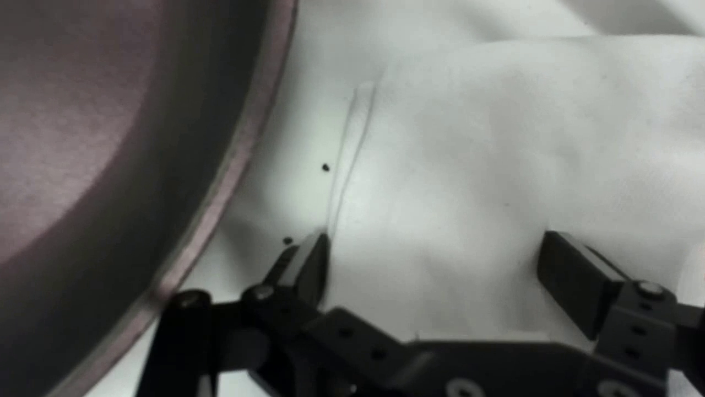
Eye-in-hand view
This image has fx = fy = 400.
What's the length of the vector from the spot at [230, 235] to the spot at [339, 371]?
A. 16.5cm B. 11.5cm C. 8.0cm
C. 8.0cm

Estimate how far from the lens the towel at pixel [485, 155] is.
A. 9.6cm B. 15.4cm
B. 15.4cm

the depth at the spot at [624, 48]?
A. 132.9cm B. 14.7cm C. 63.8cm D. 30.6cm
B. 14.7cm

Give the depth of the spot at [271, 293] relative to the camera.
A. 11.0cm B. 5.6cm C. 2.8cm D. 21.8cm
A. 11.0cm

The spot at [496, 313] or the spot at [602, 321], which one's closer?
A. the spot at [602, 321] B. the spot at [496, 313]
A. the spot at [602, 321]

From this vantage point, how far off is the spot at [109, 135]?
A. 14.0cm B. 77.7cm C. 43.9cm D. 24.8cm
A. 14.0cm

What's the camera depth reading for the spot at [339, 371]?
A. 8.9cm B. 39.9cm C. 24.2cm D. 14.6cm
A. 8.9cm

